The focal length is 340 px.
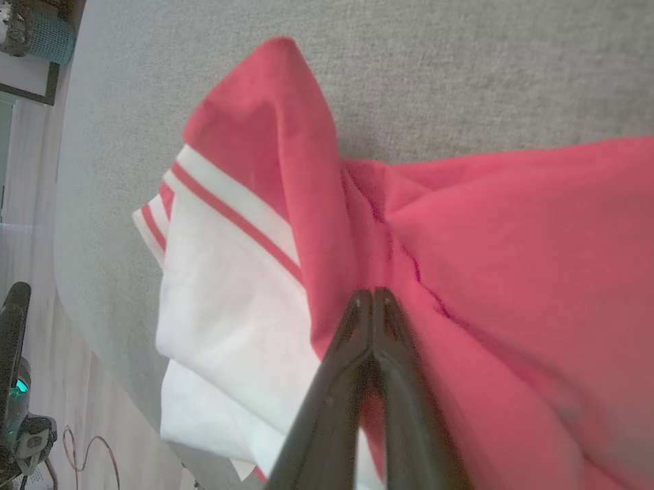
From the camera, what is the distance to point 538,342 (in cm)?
7.3

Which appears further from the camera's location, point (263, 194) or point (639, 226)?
point (263, 194)

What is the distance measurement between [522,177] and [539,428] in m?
0.058

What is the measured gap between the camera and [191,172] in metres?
0.118

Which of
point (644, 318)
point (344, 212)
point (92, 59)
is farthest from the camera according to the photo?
point (92, 59)

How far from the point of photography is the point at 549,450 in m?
0.065

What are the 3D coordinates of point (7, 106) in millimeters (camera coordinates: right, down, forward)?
(-1984, -860, 2297)

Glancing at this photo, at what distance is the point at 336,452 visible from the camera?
0.056 m

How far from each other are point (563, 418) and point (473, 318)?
0.031 meters

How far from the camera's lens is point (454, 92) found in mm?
107

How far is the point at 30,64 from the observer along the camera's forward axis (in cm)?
163.7

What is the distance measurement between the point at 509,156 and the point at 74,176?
1.479 feet

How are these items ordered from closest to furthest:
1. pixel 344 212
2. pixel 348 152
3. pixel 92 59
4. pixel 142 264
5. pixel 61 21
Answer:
1. pixel 344 212
2. pixel 348 152
3. pixel 142 264
4. pixel 92 59
5. pixel 61 21

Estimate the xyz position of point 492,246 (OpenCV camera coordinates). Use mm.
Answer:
(41, 0, 78)

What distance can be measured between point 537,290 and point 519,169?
0.031 m

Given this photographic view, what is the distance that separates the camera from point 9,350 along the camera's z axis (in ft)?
0.682

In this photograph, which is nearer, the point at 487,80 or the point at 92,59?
the point at 487,80

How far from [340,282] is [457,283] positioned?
1.28 inches

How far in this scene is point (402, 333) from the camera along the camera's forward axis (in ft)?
0.257

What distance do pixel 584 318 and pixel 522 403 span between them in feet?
0.079

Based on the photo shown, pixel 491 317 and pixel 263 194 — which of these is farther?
pixel 263 194

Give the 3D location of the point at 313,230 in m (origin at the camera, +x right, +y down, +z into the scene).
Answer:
(-0.004, -0.004, 0.095)

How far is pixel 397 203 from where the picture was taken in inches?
3.94
